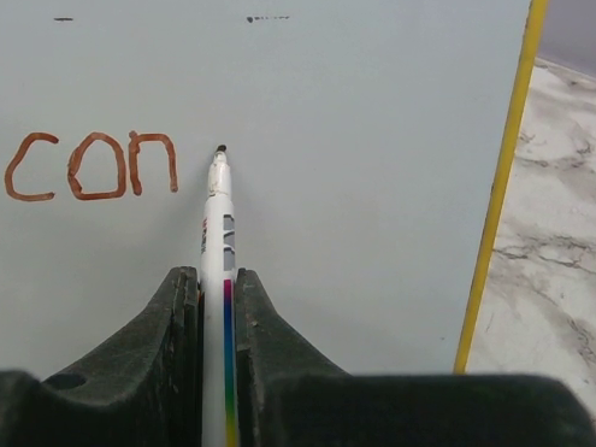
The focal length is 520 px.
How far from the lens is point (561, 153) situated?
1.623 feet

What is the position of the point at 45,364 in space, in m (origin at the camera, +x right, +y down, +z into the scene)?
(-0.107, 0.060, 0.211)

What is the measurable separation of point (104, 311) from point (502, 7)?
0.611 feet

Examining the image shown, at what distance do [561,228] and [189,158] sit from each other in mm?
370

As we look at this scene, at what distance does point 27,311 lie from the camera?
198mm

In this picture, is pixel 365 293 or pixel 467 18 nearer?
pixel 467 18

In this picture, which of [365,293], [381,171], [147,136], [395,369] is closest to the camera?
[147,136]

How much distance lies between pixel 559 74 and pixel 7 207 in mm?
535

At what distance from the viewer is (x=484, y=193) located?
0.220 meters

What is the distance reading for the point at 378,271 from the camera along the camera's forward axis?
22.6 cm

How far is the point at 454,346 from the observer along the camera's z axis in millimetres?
257

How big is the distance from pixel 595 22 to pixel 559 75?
54 mm

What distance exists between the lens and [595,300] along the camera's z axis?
428 mm

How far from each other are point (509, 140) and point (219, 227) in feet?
0.403

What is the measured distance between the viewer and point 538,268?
1.414 ft

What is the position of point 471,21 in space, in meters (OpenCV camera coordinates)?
(0.059, -0.070, 0.186)

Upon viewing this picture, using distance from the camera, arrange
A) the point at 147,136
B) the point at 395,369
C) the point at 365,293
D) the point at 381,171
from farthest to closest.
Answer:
the point at 395,369
the point at 365,293
the point at 381,171
the point at 147,136

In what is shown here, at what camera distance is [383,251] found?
0.221 m

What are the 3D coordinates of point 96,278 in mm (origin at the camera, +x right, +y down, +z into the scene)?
(-79, 22, 198)

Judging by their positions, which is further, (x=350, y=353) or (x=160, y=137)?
(x=350, y=353)

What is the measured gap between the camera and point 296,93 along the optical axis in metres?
0.183

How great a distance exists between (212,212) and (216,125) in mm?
38

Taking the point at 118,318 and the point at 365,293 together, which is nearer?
the point at 118,318
